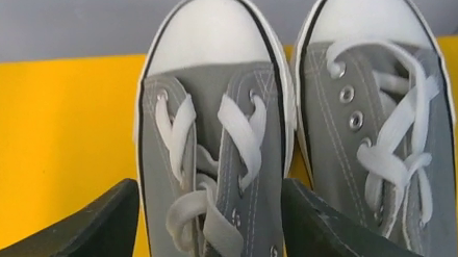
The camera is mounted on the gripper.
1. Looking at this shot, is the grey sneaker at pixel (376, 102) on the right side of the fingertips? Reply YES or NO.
YES
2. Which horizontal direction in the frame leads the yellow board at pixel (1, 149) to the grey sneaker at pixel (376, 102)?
right
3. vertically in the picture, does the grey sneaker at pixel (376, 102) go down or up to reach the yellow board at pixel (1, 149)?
down
